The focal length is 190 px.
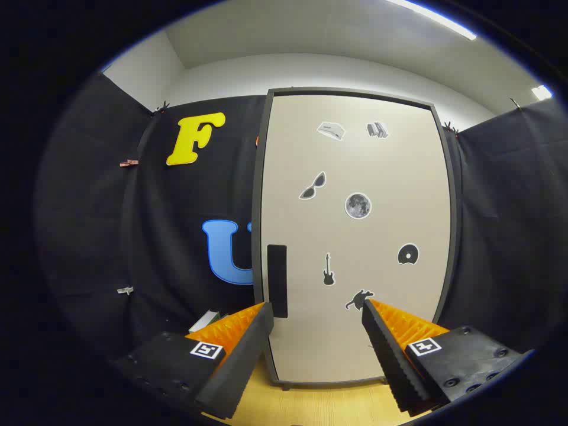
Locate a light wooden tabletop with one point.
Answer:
(312, 405)

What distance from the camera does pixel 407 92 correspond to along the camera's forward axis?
0.91 m

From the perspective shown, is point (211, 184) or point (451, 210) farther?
point (211, 184)

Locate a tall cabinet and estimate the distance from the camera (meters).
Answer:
[355, 236], 0.293 meters

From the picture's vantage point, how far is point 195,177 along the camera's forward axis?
0.80 m

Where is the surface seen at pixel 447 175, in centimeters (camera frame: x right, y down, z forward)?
(29.5, -8.6, 25.8)

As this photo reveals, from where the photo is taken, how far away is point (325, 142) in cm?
31.5

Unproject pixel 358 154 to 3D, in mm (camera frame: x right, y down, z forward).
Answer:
(124, -118, 302)

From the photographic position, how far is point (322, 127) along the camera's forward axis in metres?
0.32

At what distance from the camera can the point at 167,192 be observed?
786mm

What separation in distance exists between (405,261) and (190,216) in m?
0.80

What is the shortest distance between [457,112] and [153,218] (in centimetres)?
215.9

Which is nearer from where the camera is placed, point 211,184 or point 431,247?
point 431,247

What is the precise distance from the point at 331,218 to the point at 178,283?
818 mm

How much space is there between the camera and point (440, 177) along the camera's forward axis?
0.26m

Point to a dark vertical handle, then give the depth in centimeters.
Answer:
(277, 280), 31.0 centimeters

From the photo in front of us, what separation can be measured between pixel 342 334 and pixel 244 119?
1003 mm

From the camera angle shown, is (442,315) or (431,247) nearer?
(431,247)

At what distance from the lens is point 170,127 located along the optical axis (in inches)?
32.42

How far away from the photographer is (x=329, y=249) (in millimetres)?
299
